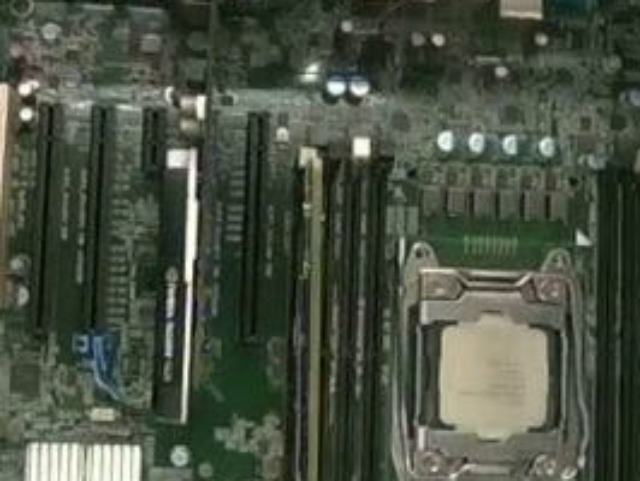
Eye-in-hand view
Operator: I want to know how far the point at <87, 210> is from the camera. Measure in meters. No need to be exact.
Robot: About 0.37 m
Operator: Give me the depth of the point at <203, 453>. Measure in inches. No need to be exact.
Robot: About 15 in
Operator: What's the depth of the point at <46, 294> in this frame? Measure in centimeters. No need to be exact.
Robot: About 36 cm
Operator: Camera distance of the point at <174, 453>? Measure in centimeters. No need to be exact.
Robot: About 37 cm
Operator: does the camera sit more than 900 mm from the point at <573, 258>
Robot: No
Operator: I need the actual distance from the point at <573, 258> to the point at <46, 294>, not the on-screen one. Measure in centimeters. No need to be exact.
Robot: About 21 cm
